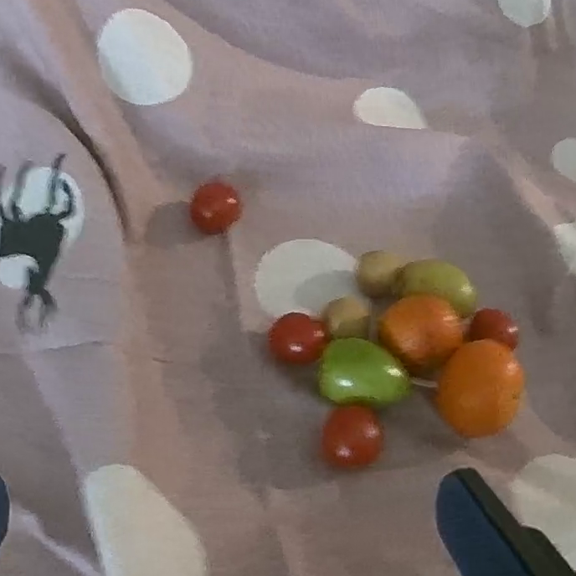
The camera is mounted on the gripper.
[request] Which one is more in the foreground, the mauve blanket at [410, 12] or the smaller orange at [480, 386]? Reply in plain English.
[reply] The nearer one is the smaller orange.
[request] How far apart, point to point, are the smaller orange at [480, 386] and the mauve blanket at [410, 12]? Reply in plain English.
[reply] About 29.1 cm apart.
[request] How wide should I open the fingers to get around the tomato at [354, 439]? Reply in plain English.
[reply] Around 2.7 cm across.
